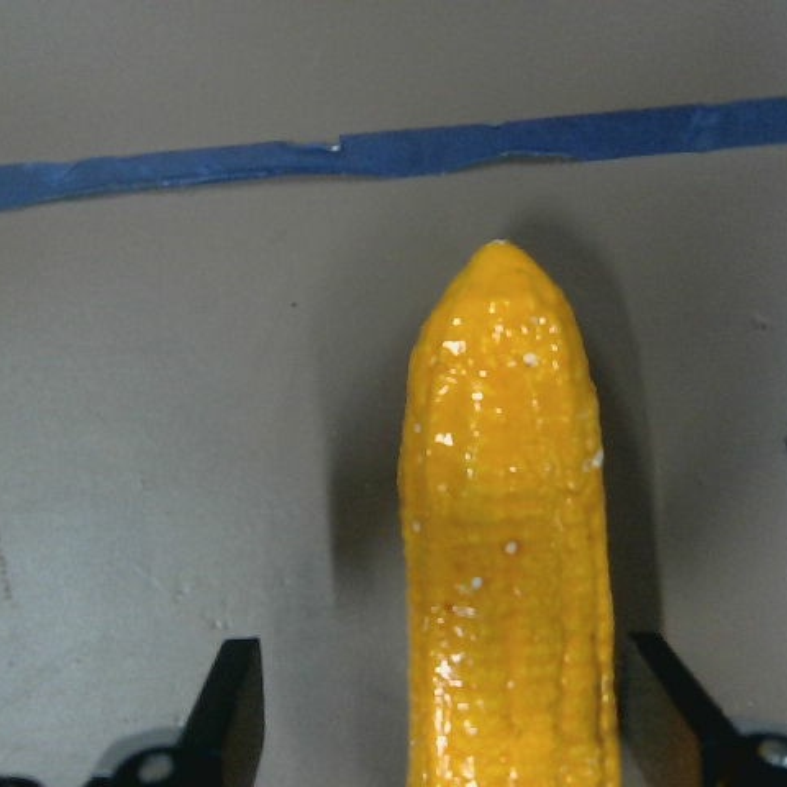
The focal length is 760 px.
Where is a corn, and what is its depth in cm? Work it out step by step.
Pixel: (500, 446)
Edge pixels: (401, 519), (603, 512)
Apparent span = sqrt((603 - 401)^2 + (519 - 512)^2) = 202 px
Actual span ≈ 3.7 cm
Depth = focal length * actual span / apparent span = 760 * 3.7 / 202 = 13.9 cm
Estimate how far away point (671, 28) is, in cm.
15.9
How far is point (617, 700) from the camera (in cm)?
13.3
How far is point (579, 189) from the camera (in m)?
0.163
